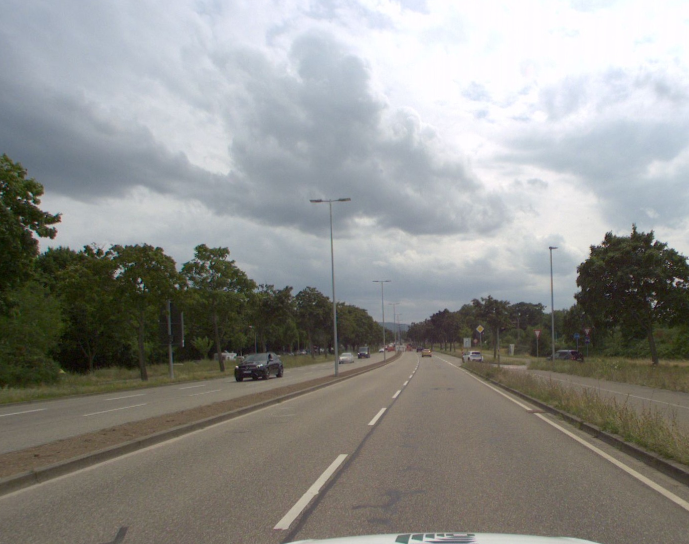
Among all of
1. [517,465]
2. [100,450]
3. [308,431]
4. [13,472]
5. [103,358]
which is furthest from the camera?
[103,358]

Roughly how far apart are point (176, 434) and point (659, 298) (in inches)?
1672

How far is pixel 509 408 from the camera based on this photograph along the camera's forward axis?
11538 mm

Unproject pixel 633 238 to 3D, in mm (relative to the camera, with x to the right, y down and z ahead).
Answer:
(23176, -2818, 36395)

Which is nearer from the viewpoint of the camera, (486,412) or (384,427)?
(384,427)

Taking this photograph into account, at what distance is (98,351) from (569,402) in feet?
194

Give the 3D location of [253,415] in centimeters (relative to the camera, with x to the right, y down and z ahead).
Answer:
(-213, 347, 1201)

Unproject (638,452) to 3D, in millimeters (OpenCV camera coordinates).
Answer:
(4062, 2433, 5879)

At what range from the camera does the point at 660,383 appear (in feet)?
45.1

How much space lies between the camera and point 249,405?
12893 millimetres

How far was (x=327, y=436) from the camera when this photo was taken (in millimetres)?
8617

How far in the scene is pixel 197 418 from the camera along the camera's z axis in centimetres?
1079

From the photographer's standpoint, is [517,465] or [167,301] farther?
[167,301]

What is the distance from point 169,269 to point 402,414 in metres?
24.5

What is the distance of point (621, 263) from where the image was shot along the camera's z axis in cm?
3969

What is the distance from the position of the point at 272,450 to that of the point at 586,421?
18.9 feet

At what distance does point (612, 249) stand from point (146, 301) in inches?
1378

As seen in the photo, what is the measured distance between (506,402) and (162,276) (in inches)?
1007

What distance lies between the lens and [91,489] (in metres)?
5.76

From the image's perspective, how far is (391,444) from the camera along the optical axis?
25.1 feet

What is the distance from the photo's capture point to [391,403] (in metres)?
14.1

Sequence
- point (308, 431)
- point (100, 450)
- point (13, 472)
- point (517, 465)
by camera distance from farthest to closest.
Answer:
point (308, 431), point (100, 450), point (13, 472), point (517, 465)
